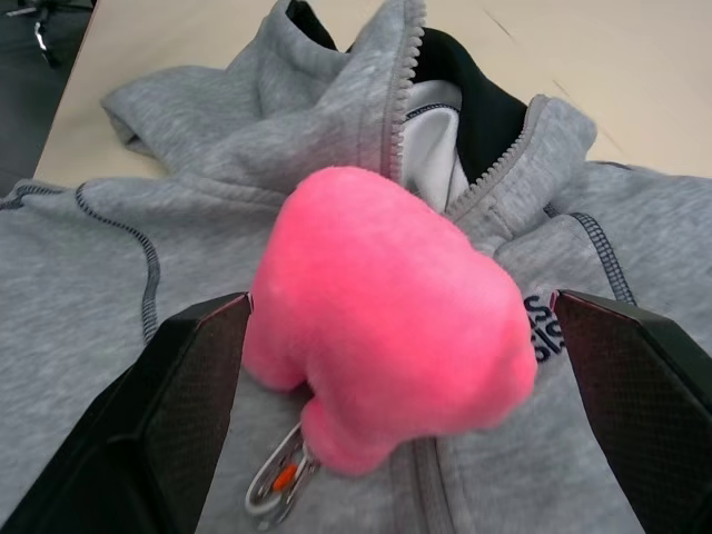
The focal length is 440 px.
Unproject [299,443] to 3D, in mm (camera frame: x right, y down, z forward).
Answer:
(-17, 58, 143)

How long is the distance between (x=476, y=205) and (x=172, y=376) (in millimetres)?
142

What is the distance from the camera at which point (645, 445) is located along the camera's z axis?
0.227 feet

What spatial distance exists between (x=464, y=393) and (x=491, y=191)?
10.1 centimetres

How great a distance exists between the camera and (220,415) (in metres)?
0.083

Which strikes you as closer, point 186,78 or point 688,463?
point 688,463

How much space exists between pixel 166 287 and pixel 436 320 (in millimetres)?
122

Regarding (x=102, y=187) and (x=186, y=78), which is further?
(x=186, y=78)

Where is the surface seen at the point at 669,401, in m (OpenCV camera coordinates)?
(0.047, 0.020, 0.064)

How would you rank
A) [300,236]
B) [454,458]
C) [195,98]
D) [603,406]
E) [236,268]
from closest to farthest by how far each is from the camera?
[603,406]
[300,236]
[454,458]
[236,268]
[195,98]

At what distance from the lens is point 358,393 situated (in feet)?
0.369

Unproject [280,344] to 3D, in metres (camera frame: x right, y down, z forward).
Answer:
(-0.019, 0.021, 0.121)

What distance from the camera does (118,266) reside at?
0.190 m

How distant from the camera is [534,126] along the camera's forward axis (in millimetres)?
185

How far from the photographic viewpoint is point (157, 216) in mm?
186

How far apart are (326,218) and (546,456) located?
10.3cm

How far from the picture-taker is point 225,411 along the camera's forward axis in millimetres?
86

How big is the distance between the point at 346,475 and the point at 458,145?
14.1 cm

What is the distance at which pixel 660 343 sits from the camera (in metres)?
0.069

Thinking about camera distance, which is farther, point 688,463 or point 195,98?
point 195,98

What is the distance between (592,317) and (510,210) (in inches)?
3.66

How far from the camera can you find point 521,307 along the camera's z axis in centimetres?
10.6

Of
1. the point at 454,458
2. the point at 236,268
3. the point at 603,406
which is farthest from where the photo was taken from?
the point at 236,268
